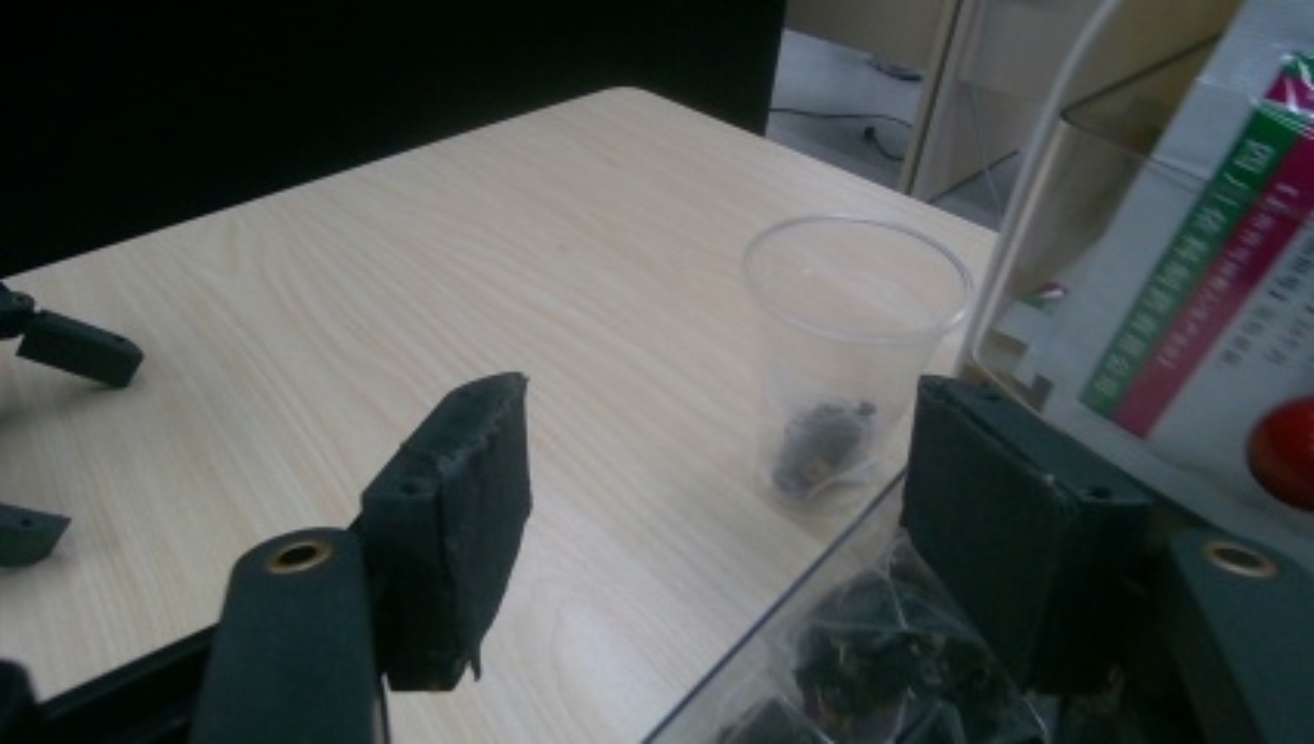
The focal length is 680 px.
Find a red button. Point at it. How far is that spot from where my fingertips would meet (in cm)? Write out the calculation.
Where the fingertips would meet: pixel (709, 411), depth ~ 11.2 cm
Red button: pixel (1287, 451), depth ~ 9.7 cm
Forward = object depth - fingertip depth = 9.7 - 11.2 = -1.5 cm
Right of the fingertips ~ 8.3 cm
Down from the fingertips ~ 0.5 cm
Total distance = sqrt(forward**2 + right**2 + down**2) = sqrt((-1.5)**2 + 8.3**2 + 0.5**2) = 8.4 cm
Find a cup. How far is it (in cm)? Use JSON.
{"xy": [850, 354], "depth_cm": 19.7}
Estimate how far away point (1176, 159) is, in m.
0.10
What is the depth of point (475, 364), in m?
0.32
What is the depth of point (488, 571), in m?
0.08
